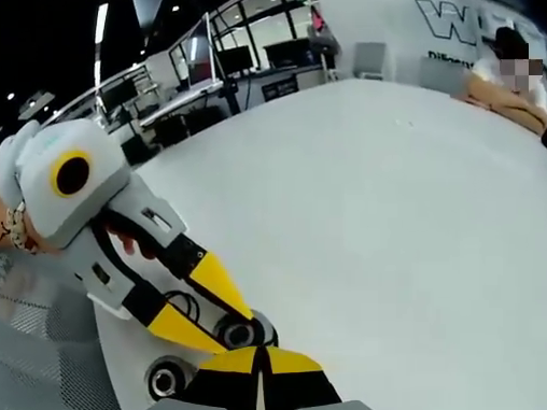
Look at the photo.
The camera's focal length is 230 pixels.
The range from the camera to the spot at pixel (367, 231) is 0.19 m.
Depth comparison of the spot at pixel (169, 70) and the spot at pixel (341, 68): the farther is the spot at pixel (169, 70).
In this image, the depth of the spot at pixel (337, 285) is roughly 0.16 m.
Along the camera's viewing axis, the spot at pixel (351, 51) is 1.81 m out.
